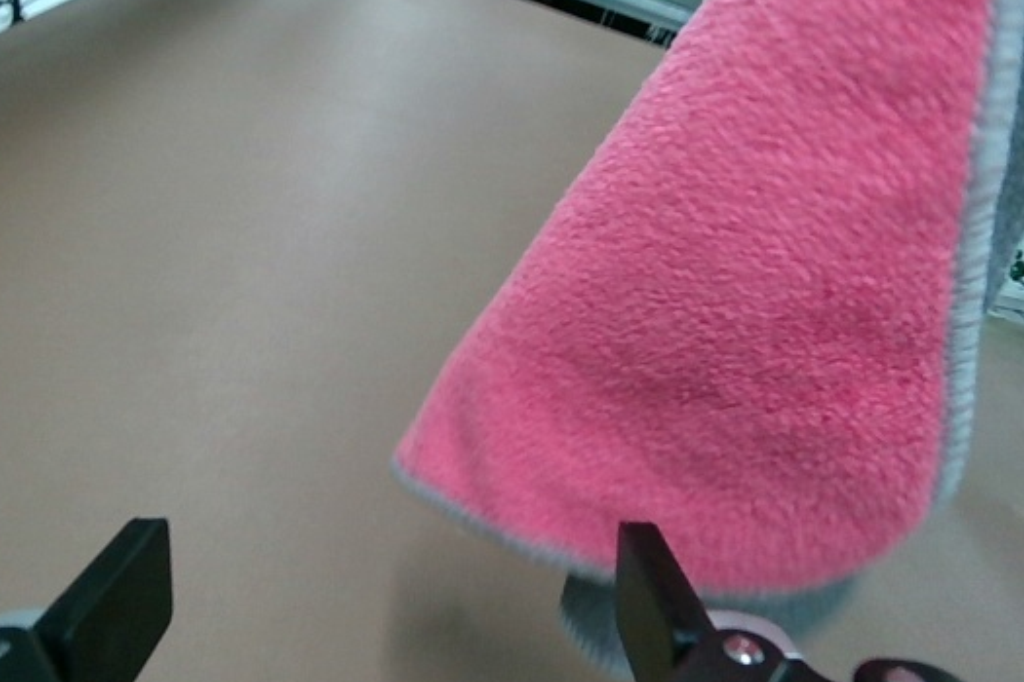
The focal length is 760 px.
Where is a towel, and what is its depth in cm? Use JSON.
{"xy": [722, 355], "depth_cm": 20.4}
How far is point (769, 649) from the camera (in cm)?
10.3
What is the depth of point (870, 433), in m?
0.189
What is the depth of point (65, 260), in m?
0.440
